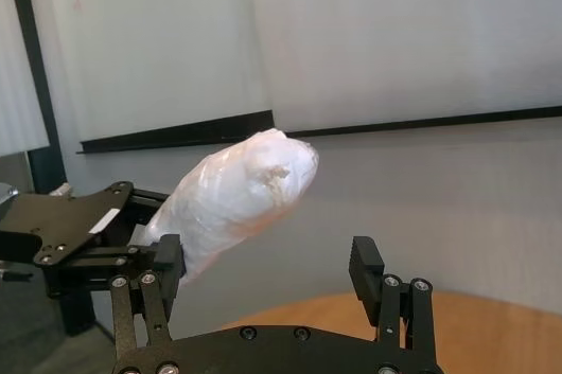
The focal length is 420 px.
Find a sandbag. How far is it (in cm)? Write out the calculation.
Pixel: (239, 192)
Endpoints: (201, 161), (254, 233)
Size in the image = √((254 − 201)² + (233 − 161)²) = 89 px
True size ≈ 4.5 cm
Depth = focal length × true size ÷ size in the image = 420 × 4.5 ÷ 89 = 21.2 cm
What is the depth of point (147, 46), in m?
1.218
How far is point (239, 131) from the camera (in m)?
0.917
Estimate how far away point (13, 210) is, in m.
0.287
